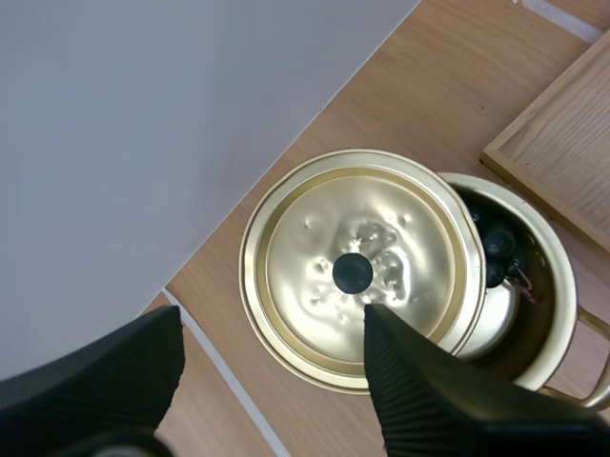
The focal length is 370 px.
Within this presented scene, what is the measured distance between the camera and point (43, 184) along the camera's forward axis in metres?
0.23

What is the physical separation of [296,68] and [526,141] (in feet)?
0.65

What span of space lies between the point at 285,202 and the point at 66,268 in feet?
0.62

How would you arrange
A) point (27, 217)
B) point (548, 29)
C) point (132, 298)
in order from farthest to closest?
point (132, 298) → point (548, 29) → point (27, 217)

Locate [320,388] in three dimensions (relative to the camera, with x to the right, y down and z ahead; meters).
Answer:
(0.010, 0.154, 0.343)

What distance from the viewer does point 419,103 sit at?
34.4 cm

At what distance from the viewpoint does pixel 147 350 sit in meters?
0.09

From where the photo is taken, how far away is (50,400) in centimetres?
6.2

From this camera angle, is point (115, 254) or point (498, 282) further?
point (115, 254)

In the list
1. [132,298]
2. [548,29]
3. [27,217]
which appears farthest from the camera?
[132,298]

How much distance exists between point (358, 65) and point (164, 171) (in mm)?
214

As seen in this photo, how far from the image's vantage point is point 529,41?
31.6cm

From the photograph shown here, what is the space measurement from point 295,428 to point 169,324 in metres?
0.29

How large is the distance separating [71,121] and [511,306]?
1.070 ft

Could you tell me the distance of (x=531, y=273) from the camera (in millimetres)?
249

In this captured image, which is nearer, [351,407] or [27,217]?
[27,217]

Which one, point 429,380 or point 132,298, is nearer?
point 429,380

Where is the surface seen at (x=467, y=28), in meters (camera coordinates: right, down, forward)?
(0.144, -0.178, 0.336)

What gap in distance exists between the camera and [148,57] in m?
0.21

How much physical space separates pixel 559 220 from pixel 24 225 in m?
0.38

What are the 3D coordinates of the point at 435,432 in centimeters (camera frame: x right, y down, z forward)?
(2.2, 3.6, 6.3)

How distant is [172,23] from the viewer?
209 millimetres

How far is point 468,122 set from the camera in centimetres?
32.6
